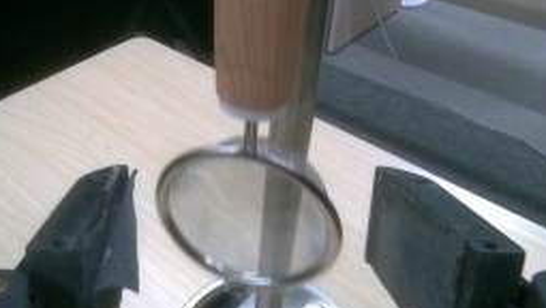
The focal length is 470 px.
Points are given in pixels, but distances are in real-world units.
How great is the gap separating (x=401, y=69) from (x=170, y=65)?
1.550 metres

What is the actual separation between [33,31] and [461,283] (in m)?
1.289

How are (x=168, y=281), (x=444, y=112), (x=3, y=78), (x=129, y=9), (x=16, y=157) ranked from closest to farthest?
1. (x=168, y=281)
2. (x=16, y=157)
3. (x=3, y=78)
4. (x=129, y=9)
5. (x=444, y=112)

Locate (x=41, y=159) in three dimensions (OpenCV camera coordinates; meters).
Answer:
(-0.265, 0.006, 0.503)

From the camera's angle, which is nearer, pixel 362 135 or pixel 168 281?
pixel 168 281

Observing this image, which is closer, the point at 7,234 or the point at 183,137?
the point at 7,234

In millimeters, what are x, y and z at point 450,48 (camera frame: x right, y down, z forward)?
(771, -466, 2191)

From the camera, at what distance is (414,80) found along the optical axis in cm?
199.2

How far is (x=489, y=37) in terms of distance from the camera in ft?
7.437

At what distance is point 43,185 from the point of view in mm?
473

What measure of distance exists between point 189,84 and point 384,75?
150.0 cm

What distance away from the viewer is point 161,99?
60.1cm

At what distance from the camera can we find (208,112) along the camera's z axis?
1.920 feet

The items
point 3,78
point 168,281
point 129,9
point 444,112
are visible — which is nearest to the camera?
point 168,281

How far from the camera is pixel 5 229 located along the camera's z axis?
1.394 feet

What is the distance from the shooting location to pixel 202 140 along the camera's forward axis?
0.545 meters

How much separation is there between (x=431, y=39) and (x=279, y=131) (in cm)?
219.9

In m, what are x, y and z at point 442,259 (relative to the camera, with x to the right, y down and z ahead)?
(0.028, 0.018, 0.081)

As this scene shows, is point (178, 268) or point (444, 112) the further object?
point (444, 112)

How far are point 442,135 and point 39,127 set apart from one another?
147.8 cm

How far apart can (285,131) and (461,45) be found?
2.199 m

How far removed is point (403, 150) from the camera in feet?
5.479

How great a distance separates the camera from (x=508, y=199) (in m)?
1.528
